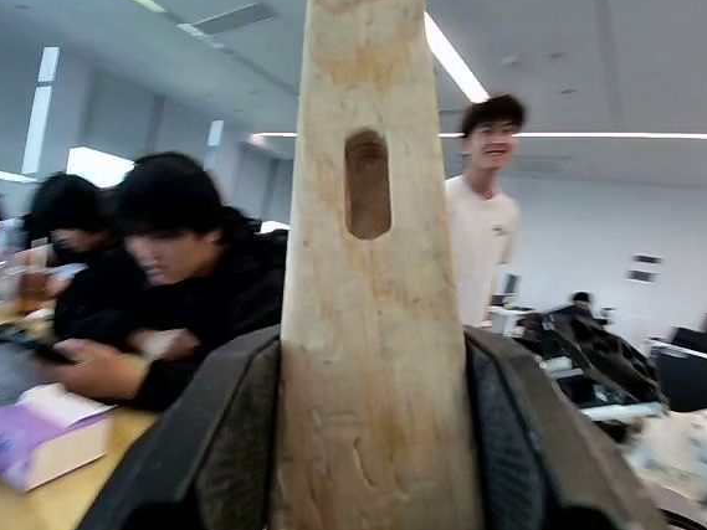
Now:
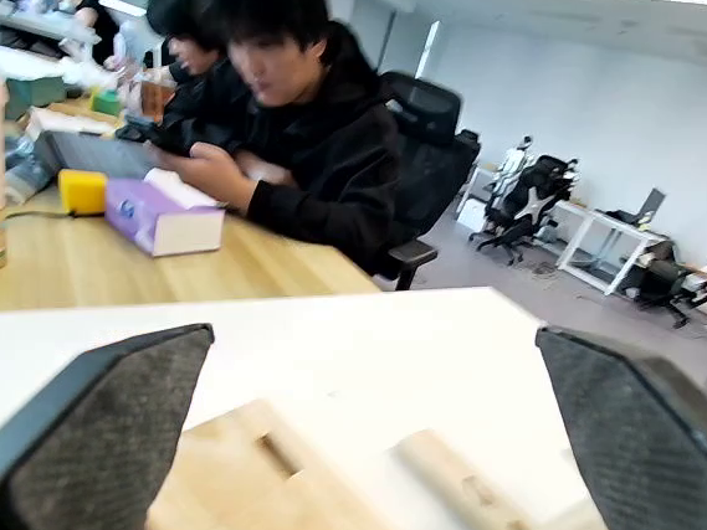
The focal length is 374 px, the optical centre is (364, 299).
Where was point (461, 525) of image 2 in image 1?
out of view
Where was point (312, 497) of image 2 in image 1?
out of view
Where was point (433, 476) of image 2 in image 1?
out of view
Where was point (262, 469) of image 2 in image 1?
out of view
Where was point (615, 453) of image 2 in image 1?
on the gripper
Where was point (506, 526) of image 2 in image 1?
out of view
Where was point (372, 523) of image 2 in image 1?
out of view
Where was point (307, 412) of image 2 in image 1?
out of view
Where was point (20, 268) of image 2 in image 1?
out of view
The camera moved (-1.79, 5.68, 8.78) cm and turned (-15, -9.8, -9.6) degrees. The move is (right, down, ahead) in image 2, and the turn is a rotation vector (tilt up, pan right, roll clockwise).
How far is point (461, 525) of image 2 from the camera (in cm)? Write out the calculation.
In image 1: out of view, so can't triangulate
Estimated depth ≈ 28.5 cm
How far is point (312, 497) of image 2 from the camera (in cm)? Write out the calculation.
In image 1: out of view, so can't triangulate
Estimated depth ≈ 24.4 cm
